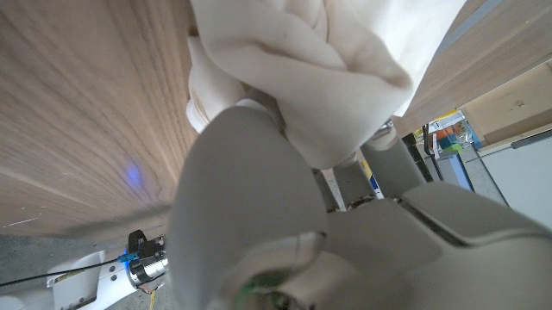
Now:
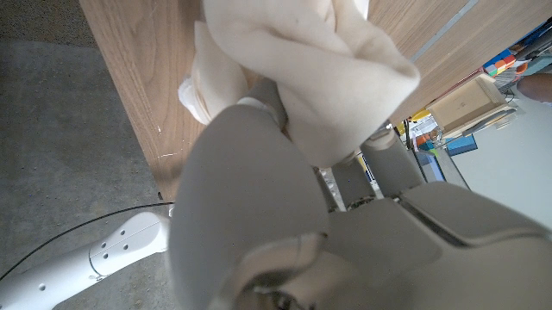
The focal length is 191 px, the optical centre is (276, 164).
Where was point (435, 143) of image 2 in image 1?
[460, 138]
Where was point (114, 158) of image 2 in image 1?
hidden
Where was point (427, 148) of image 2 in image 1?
[448, 144]
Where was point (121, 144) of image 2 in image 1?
hidden
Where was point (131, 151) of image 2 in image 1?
hidden
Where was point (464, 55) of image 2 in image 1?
out of view
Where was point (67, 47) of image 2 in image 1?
out of view
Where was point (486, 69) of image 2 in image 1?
out of view
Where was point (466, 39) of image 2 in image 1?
out of view
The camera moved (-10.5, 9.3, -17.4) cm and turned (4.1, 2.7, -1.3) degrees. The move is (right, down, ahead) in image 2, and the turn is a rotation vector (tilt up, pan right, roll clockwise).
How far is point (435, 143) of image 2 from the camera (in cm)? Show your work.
Same point in image 1: (460, 138)
Lens distortion: small
With the camera's turn undone = (460, 138) rotated by (-4.1, -2.7, 1.3) degrees = (443, 156)
Disparity in y = 156 − 143 = 13 px
Pixels from centre = 156 − 164 = -8 px
Depth = (focal length × move down − pixels from centre × move ahead) / disparity = (191 × 9.3 − (-8) × (-17.4)) / 13 = (1776.3 − 139.2) / 13 = 1637.1 / 13 = 125.9 cm
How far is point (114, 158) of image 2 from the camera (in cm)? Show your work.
Same point in image 1: hidden, so can't triangulate
Depth by eye ≈ 81.0 cm
